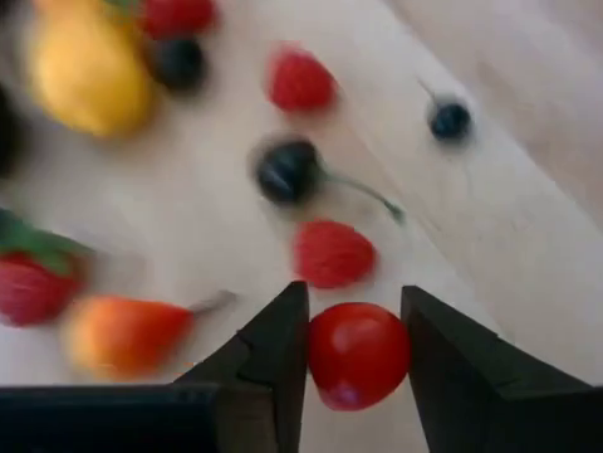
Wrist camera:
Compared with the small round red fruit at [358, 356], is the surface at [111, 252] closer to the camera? No.
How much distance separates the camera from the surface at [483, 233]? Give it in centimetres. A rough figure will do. Maybe 13cm.
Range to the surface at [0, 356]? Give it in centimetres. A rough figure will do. Looks like 16cm.
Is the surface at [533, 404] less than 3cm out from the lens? No.
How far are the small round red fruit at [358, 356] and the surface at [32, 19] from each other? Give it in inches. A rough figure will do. Best guess: 10in.
